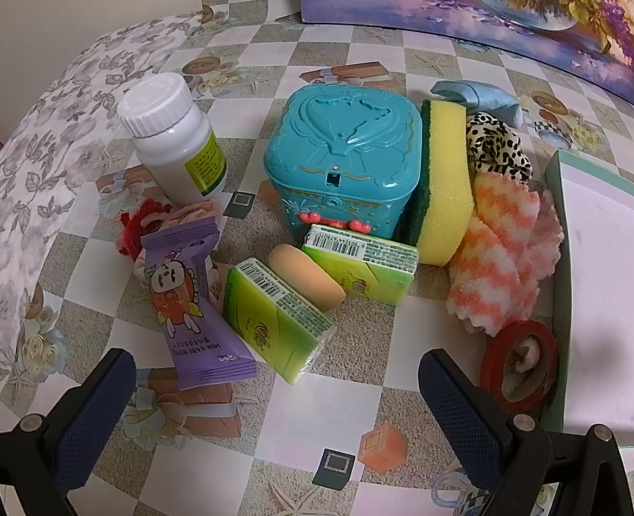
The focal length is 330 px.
Between the spot at pixel <311, 428> and the spot at pixel <508, 335>, what's the distance?
1: 3.7 inches
2: 1.9 inches
3: 5.2 inches
4: 2.6 inches
3
The spot at pixel <51, 17> and the spot at pixel <249, 13>: distance?
1: 21.3 inches
2: 33.8 inches
1
checking depth order, the spot at pixel <249, 13> or the spot at pixel <346, 93> nearer the camera?
1: the spot at pixel <346, 93>
2: the spot at pixel <249, 13>
1
